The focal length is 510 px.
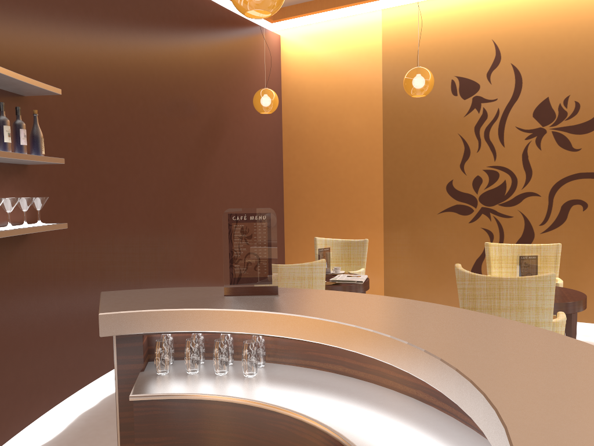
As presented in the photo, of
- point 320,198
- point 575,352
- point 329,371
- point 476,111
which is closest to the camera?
point 575,352

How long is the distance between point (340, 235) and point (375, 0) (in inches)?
117

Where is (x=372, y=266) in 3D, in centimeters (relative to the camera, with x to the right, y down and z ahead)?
(100, 58, 682)

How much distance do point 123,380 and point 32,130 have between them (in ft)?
6.11

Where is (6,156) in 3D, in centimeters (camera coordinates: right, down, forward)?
(-156, -36, 276)

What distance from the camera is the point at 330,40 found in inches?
273

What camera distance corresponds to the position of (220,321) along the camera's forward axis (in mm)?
2171

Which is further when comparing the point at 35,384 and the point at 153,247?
the point at 153,247

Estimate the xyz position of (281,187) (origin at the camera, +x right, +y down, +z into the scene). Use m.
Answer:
(-0.23, -0.50, 7.37)

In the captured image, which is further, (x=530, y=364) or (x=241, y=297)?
(x=241, y=297)

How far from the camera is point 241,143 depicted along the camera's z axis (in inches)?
256

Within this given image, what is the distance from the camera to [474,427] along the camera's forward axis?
1.63 metres

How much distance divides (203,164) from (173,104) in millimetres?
787

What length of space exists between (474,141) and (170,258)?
3.72 m

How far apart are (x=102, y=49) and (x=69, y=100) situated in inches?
26.2

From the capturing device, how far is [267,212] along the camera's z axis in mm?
2439

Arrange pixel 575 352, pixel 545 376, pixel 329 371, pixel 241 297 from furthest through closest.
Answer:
pixel 241 297 → pixel 329 371 → pixel 575 352 → pixel 545 376

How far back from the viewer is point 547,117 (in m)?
5.67

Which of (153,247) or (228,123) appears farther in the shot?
(228,123)

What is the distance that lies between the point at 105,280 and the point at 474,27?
4894 mm

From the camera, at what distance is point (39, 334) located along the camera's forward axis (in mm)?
3483

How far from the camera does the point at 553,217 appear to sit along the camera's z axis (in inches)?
225

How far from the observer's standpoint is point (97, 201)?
418 centimetres
